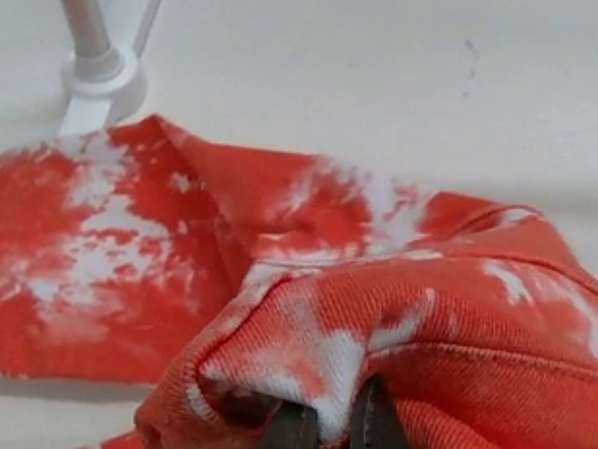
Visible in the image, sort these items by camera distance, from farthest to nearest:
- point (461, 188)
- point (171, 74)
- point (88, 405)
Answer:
point (171, 74) > point (461, 188) > point (88, 405)

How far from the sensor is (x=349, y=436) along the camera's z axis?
0.113 m

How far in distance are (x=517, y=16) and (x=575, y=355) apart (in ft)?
1.793

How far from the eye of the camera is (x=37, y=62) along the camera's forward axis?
62.6 cm

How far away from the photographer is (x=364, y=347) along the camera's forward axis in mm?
133

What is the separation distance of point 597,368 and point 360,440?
0.055 meters

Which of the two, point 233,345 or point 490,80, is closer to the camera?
point 233,345

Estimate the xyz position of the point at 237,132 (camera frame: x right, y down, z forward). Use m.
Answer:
(-0.044, -0.066, 0.574)

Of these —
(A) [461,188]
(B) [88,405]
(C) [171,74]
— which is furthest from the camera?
(C) [171,74]

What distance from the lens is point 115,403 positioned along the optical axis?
45.5 centimetres

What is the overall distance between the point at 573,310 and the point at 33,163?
1.493 feet

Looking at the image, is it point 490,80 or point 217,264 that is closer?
point 217,264

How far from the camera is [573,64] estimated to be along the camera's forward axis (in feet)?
1.952

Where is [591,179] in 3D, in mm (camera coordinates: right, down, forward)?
(206, -32, 530)

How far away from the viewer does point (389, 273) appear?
0.140 meters

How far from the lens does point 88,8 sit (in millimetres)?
534

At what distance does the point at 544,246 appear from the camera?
161mm

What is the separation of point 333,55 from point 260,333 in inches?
19.88

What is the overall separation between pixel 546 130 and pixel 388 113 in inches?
4.63

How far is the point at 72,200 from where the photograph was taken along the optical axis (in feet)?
1.688

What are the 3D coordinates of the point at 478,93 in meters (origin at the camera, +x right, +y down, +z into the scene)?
(0.137, -0.098, 0.583)

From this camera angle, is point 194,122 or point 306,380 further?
point 194,122

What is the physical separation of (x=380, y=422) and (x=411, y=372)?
0.019m
